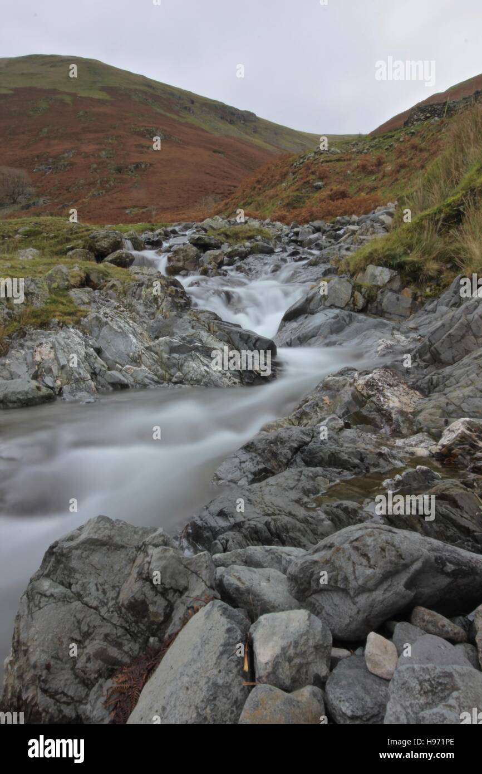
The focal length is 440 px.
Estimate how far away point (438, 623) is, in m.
2.627
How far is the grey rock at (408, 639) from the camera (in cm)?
255.9
